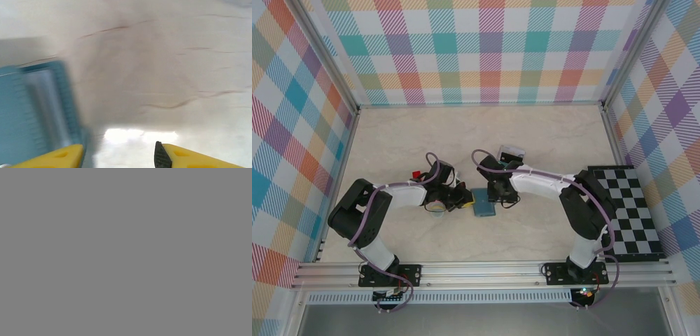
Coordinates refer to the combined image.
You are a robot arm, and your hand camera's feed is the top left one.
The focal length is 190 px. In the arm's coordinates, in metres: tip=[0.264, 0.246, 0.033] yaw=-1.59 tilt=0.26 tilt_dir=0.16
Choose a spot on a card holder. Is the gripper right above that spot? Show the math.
Card holder: pixel (7, 115)
Where the gripper would land: (121, 132)
Gap right in the picture: about -0.054 m
Gap up in the picture: about 0.018 m
Picture right, in the arm's axes = (cos(yaw), sin(yaw)) = (cos(-1.59), sin(-1.59)) = (-0.019, -1.000)
Picture up, in the arm's axes = (-sin(yaw), cos(yaw)) = (1.000, -0.019)
Move = gap right * picture right + gap up * picture up = -0.054 * (-0.019, -1.000) + 0.018 * (1.000, -0.019) = (0.019, 0.054) m
New position = tip + move = (0.264, 0.246) + (0.019, 0.054) = (0.283, 0.300) m
Distance to move = sqrt(0.019^2 + 0.054^2) = 0.057 m
Lined up (within 0.02 m)? 0.057 >= 0.02, so no
